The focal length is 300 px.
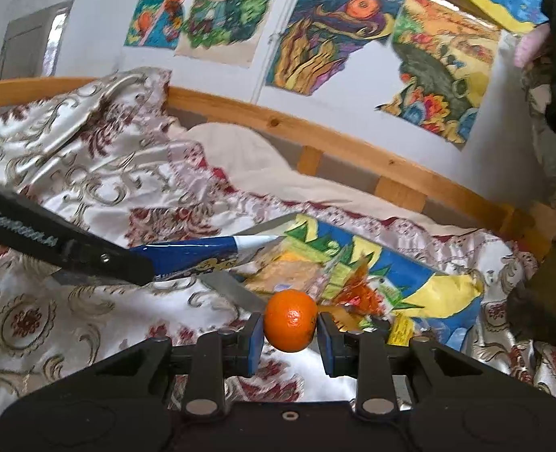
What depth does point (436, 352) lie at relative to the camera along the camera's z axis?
75 mm

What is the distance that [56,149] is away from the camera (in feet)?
1.336

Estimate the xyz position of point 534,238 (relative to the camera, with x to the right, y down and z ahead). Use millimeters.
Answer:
(566, 15, 487)

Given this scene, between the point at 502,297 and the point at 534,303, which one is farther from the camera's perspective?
the point at 502,297

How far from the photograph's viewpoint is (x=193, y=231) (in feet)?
1.550

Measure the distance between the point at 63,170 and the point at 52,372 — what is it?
1.219 ft

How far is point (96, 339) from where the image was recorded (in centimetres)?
23.0

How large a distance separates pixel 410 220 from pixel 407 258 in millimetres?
133

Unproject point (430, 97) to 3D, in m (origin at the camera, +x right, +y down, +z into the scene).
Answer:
(0.360, -0.318, 0.614)

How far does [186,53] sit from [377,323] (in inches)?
33.20

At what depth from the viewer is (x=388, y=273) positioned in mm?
460

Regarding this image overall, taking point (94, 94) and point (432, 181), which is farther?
point (432, 181)

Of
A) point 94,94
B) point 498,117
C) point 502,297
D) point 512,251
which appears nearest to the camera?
point 502,297

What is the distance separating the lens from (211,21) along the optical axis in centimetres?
70.4

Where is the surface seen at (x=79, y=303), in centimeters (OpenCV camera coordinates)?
(-20.7, 7.6, 25.5)

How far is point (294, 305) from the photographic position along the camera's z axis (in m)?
0.133

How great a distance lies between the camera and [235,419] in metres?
0.051

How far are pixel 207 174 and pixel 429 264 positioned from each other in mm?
445

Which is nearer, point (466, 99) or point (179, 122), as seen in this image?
point (466, 99)

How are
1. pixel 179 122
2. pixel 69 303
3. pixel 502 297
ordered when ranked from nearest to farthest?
pixel 69 303 < pixel 502 297 < pixel 179 122

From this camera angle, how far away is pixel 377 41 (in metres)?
0.610

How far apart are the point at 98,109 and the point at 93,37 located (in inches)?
27.44

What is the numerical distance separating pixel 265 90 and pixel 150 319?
64.5cm
